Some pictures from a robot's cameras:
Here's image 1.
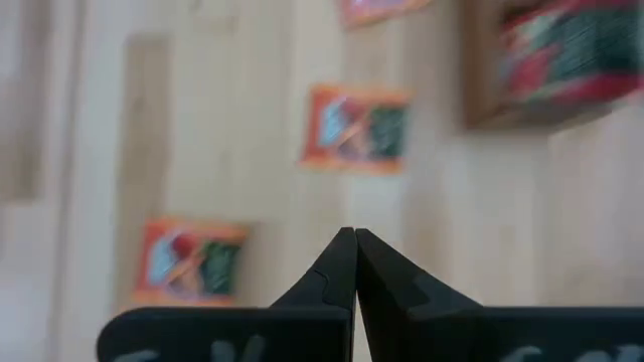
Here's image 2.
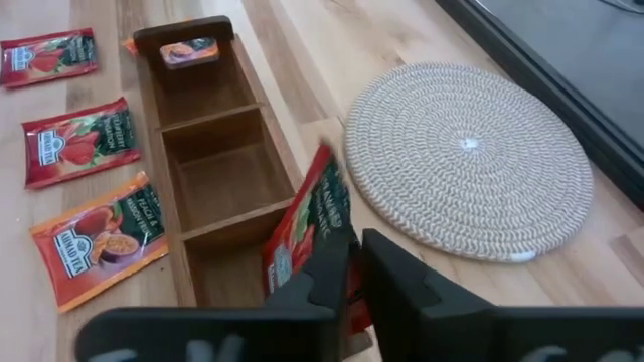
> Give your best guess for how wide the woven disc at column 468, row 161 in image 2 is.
19cm wide.
